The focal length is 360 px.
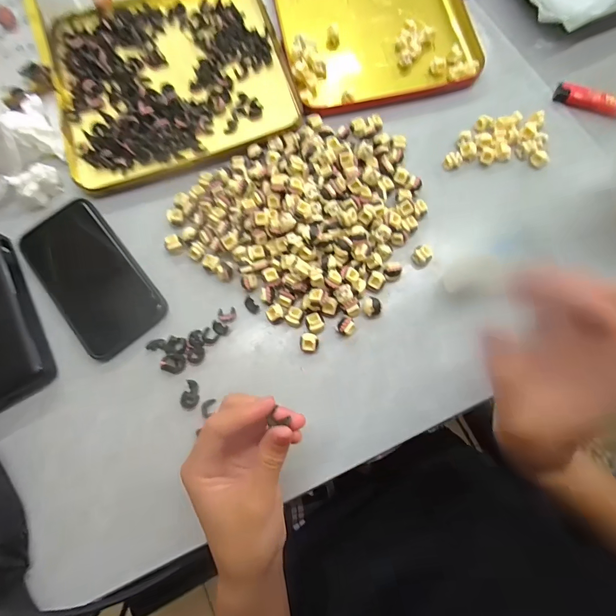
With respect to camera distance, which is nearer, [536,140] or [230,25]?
[536,140]

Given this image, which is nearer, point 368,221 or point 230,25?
point 368,221

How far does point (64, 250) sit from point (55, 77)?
21.2 centimetres

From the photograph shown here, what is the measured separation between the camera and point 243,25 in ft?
1.318

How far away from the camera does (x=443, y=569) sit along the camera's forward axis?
329 mm

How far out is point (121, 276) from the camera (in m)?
0.328

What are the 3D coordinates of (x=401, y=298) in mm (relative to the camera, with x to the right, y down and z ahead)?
(86, -9, 329)

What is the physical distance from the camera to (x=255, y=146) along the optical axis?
356mm

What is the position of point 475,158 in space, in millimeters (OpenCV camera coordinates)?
(168, -150, 355)

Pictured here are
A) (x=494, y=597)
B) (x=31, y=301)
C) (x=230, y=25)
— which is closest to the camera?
(x=494, y=597)

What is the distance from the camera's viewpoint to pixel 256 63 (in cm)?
38.6

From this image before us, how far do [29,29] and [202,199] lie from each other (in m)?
0.341

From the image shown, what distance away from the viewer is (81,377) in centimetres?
31.8

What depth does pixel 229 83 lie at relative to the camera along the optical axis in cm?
38.2

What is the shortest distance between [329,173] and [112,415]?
0.289 meters

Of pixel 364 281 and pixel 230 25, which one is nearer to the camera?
pixel 364 281

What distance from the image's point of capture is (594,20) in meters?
0.357

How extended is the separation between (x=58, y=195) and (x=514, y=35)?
1.733ft

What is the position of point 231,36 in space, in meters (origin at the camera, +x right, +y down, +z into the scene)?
(-0.086, -0.310, 0.397)

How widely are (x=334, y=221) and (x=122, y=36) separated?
0.338 meters

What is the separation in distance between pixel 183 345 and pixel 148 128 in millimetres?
229

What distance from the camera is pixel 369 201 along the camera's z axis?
13.02 inches

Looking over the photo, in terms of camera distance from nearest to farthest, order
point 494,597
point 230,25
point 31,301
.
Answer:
point 494,597 < point 31,301 < point 230,25
